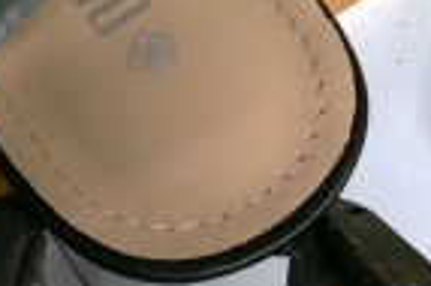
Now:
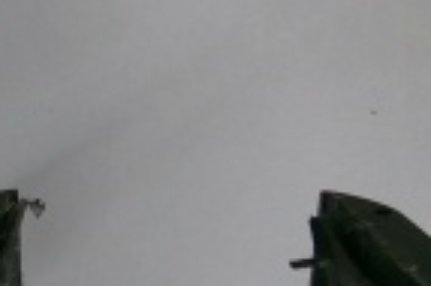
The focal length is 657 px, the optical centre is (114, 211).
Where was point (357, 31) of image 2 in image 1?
out of view
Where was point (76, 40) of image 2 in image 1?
out of view
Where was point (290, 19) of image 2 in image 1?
out of view
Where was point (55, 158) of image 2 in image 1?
out of view
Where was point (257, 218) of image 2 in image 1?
out of view
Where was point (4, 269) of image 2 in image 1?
on the gripper
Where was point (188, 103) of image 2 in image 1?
out of view
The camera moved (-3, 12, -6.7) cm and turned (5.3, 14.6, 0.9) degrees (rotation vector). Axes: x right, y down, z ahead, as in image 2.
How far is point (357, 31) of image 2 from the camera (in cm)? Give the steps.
Same point in image 1: out of view, so can't triangulate
Depth ≈ 23.9 cm
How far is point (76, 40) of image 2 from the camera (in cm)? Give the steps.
Same point in image 1: out of view, so can't triangulate
Depth ≈ 20.4 cm
